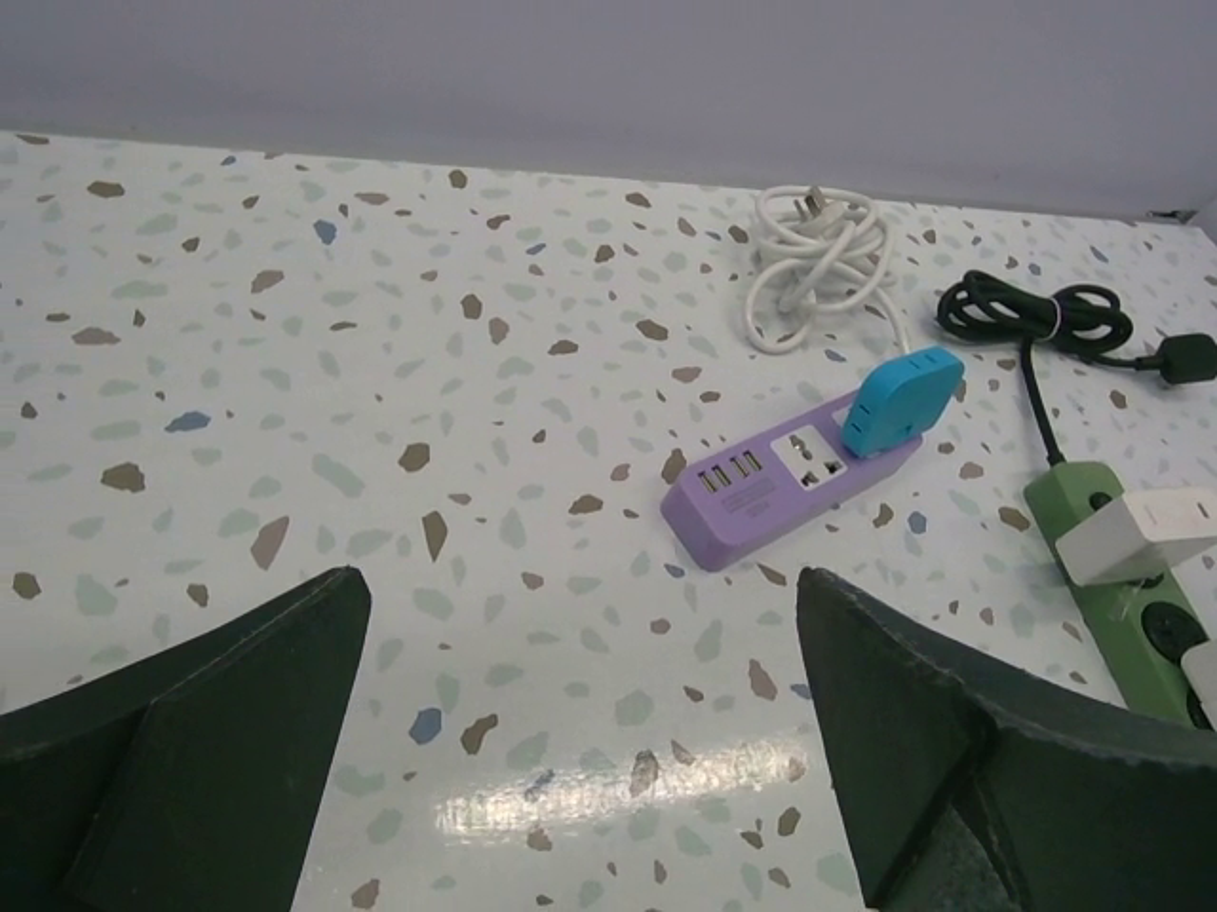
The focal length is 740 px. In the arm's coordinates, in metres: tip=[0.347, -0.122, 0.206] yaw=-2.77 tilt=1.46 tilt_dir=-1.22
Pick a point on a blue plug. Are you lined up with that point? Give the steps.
Blue plug: at (906, 390)
Where the gripper would land if lowered straight down: (496, 787)
Error right in the image ≈ 0.181 m
Error up in the image ≈ 0.177 m
Image right, in the arm's axes = (cos(yaw), sin(yaw)) = (cos(-2.77), sin(-2.77)) = (-0.932, -0.363)
Image up, in the arm's axes = (-sin(yaw), cos(yaw)) = (0.363, -0.932)
Move = error right × image right + error up × image up = 0.181 × (-0.932, -0.363) + 0.177 × (0.363, -0.932) = (-0.104, -0.231) m
Target = tip + move = (0.347, -0.122) + (-0.104, -0.231) = (0.243, -0.353) m
Length of the move = √((-0.104)² + (-0.231)²) = 0.253 m
Lined up (within 0.02 m)? 0.253 ≥ 0.02, so no
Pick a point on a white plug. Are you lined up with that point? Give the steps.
White plug: at (1143, 532)
Where the gripper would land if lowered straight down: (496, 787)
Error right in the image ≈ 0.293 m
Error up in the image ≈ 0.109 m
Image right, in the arm's axes = (cos(yaw), sin(yaw)) = (cos(-2.77), sin(-2.77)) = (-0.932, -0.363)
Image up, in the arm's axes = (-sin(yaw), cos(yaw)) = (0.363, -0.932)
Move = error right × image right + error up × image up = 0.293 × (-0.932, -0.363) + 0.109 × (0.363, -0.932) = (-0.234, -0.208) m
Target = tip + move = (0.347, -0.122) + (-0.234, -0.208) = (0.113, -0.330) m
Length of the move = √((-0.234)² + (-0.208)²) = 0.313 m
Lined up (within 0.02 m)? 0.313 ≥ 0.02, so no
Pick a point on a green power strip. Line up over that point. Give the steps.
Green power strip: at (1151, 683)
Where the gripper would land if lowered straight down: (496, 787)
Error right in the image ≈ 0.332 m
Error up in the image ≈ 0.059 m
Image right, in the arm's axes = (cos(yaw), sin(yaw)) = (cos(-2.77), sin(-2.77)) = (-0.932, -0.363)
Image up, in the arm's axes = (-sin(yaw), cos(yaw)) = (0.363, -0.932)
Move = error right × image right + error up × image up = 0.332 × (-0.932, -0.363) + 0.059 × (0.363, -0.932) = (-0.288, -0.176) m
Target = tip + move = (0.347, -0.122) + (-0.288, -0.176) = (0.059, -0.298) m
Length of the move = √((-0.288)² + (-0.176)²) = 0.338 m
Already lined up (within 0.02 m)? 0.338 ≥ 0.02, so no
